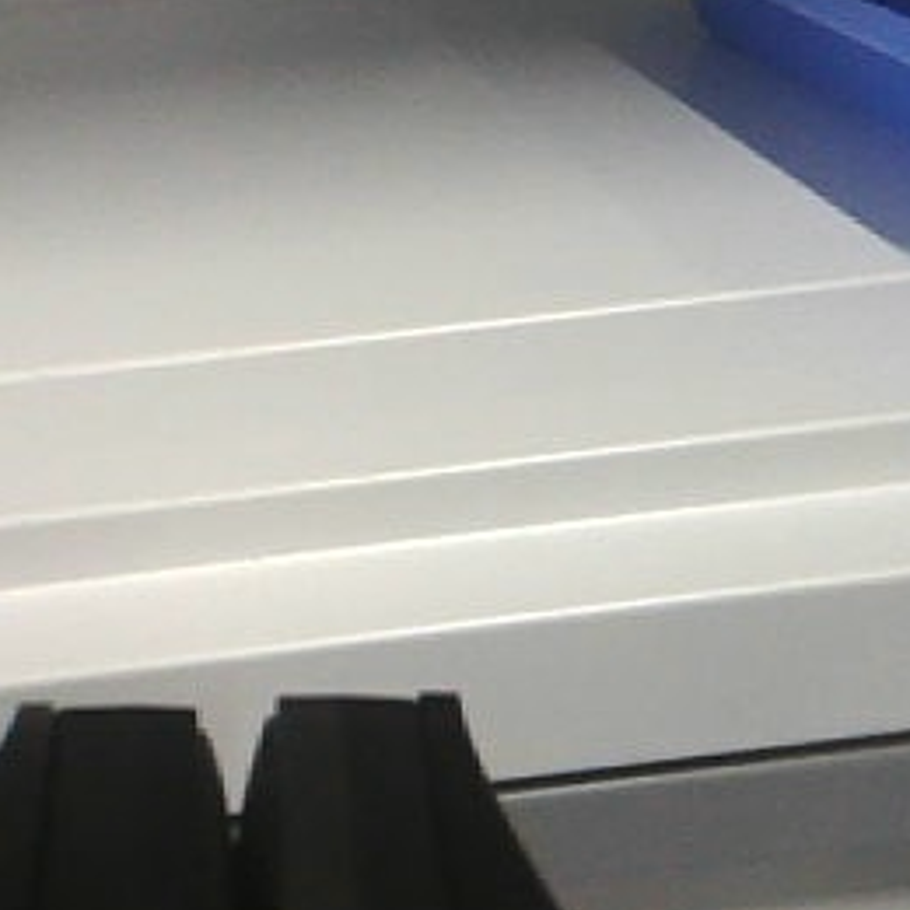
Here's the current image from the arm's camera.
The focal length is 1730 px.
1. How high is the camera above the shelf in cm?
13.0
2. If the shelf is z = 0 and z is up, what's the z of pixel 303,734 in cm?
6.4
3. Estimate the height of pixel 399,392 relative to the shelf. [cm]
0.0
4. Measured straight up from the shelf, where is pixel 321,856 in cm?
6.7
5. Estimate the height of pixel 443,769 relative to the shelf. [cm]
6.4
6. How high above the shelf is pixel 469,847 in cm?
6.6
